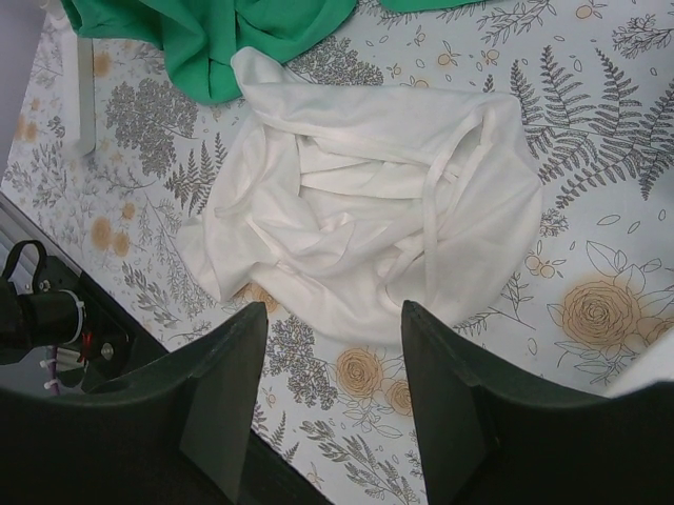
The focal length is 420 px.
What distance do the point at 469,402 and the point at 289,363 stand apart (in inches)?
11.80

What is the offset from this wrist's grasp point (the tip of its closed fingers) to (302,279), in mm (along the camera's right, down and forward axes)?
(-28, 0, 201)

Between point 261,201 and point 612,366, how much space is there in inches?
10.39

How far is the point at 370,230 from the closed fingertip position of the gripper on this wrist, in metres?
0.134

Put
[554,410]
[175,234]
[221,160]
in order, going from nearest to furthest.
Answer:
[554,410] < [221,160] < [175,234]

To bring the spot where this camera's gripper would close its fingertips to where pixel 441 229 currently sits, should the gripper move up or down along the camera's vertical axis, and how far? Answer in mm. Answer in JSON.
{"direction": "up", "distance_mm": 36}

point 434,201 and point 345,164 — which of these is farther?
point 345,164

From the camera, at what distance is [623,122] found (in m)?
0.245

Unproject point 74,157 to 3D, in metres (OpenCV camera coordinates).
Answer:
(-0.312, -0.118, 0.485)

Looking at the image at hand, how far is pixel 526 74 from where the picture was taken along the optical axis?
0.890 feet

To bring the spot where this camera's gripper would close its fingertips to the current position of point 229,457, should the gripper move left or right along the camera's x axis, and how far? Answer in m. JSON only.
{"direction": "left", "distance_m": 0.025}

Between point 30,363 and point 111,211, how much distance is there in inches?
10.63

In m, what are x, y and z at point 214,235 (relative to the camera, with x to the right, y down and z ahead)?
(-0.105, -0.019, 0.352)

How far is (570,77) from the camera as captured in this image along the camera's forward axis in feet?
0.850

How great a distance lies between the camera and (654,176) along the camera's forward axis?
238 millimetres

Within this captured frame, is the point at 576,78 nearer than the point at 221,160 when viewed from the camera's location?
Yes

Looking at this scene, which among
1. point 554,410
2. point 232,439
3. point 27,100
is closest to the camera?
point 554,410

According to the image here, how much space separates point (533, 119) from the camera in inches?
10.61

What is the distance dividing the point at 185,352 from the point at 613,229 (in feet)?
0.839

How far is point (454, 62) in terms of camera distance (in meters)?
0.294

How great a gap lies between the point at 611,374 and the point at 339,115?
9.97 inches

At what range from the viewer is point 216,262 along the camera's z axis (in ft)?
1.129

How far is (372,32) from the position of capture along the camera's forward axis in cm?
32.4

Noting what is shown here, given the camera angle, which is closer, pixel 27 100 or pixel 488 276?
pixel 488 276

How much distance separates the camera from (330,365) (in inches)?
13.33

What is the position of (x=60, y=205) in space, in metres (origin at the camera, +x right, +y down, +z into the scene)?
(-0.359, -0.067, 0.530)

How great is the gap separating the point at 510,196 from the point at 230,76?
0.270 metres
